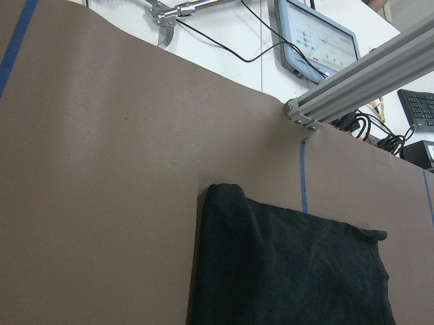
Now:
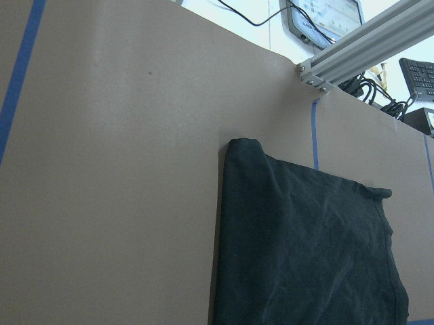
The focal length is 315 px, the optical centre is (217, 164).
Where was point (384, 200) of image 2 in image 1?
[379, 242]
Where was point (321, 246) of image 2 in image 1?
[308, 297]
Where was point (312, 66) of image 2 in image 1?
[299, 105]
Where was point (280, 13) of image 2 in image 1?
[272, 49]
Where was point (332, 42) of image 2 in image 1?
[325, 77]
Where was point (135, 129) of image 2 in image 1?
[107, 178]
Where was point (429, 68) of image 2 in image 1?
[429, 98]
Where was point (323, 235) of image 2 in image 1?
[310, 284]
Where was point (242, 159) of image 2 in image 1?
[222, 205]
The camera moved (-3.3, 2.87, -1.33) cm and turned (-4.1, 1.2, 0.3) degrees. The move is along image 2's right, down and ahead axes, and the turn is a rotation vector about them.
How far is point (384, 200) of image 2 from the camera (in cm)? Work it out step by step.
In image 1: (379, 242)
Lens distortion: small
With the camera's turn undone = (379, 242) rotated by (4.1, -1.2, -0.3) degrees = (369, 217)
Shift in y = 217 - 200 = 17 px
Pixels from centre = 217 - 164 = 53 px
Depth = (focal length * move down - pixels from centre * move ahead) / shift = (315 * 2.87 - 53 * (-1.33)) / 17 = (904.05 - (-70.49)) / 17 = 974.54 / 17 = 57.3 cm
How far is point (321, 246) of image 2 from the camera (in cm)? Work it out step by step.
In image 1: (308, 297)
Lens distortion: small
With the camera's turn undone = (308, 297) rotated by (4.1, -1.2, -0.3) degrees = (299, 270)
Shift in y = 270 - 246 = 24 px
Pixels from centre = 270 - 164 = 106 px
Depth = (focal length * move down - pixels from centre * move ahead) / shift = (315 * 2.87 - 106 * (-1.33)) / 24 = (904.05 - (-140.98)) / 24 = 1045.03 / 24 = 43.5 cm
